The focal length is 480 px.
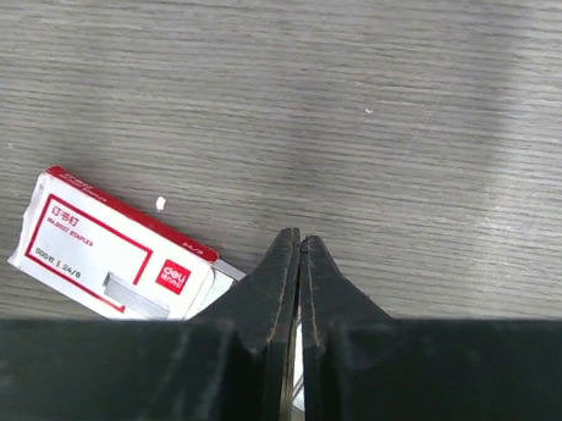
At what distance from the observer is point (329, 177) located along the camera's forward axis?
166 mm

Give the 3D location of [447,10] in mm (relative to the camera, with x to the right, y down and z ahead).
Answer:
(54, -65, 149)

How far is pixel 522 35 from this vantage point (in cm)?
14.6

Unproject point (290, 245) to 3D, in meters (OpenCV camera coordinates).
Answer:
(0.003, 0.009, 0.131)

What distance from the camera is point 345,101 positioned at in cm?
16.0

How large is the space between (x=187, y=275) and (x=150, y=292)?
0.59 inches

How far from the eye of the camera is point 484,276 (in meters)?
0.164

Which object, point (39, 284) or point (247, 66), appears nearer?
point (247, 66)

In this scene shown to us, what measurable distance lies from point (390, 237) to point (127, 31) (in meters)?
0.117

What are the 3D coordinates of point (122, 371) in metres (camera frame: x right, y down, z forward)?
(-0.011, 0.011, 0.034)

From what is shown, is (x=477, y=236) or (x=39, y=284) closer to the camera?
(x=477, y=236)

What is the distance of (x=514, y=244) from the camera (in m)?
0.160

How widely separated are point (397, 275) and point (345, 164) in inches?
1.72

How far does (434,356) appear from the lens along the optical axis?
0.033 meters

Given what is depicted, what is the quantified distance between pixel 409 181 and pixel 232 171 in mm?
62

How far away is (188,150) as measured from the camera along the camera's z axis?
0.565 ft

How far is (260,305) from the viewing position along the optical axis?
0.091 meters

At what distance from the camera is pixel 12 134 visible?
182mm

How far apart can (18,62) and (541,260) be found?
0.199 m

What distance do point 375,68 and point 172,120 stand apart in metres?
0.073
